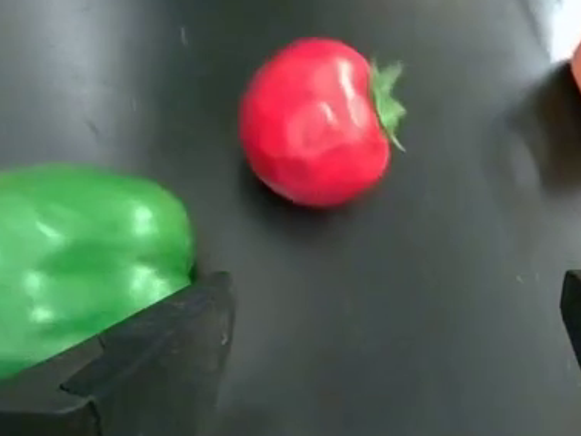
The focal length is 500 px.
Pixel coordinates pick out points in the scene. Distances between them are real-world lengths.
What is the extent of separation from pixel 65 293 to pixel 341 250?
0.122m

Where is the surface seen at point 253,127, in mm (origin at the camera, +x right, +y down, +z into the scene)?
(-14, -36, 203)

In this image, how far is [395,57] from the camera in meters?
0.285

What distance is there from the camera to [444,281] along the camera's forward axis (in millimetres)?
238

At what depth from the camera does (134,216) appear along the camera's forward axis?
17.0cm

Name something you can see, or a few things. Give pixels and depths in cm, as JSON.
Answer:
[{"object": "pepper", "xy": [45, 265], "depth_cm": 15.6}, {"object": "tomato", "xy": [318, 122], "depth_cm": 18.9}]

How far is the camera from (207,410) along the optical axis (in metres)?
0.096

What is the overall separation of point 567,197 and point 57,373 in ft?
0.893

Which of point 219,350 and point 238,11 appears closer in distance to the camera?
point 219,350

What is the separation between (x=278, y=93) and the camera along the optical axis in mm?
196

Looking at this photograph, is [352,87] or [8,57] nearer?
[352,87]

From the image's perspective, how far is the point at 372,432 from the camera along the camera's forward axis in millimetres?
211

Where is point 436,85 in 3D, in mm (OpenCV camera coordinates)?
(85, -77, 281)

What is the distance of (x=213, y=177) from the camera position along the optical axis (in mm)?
245

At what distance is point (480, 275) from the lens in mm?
241

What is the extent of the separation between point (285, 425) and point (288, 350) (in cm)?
3.0

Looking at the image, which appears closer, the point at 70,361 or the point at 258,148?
the point at 70,361

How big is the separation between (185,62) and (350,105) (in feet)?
0.369
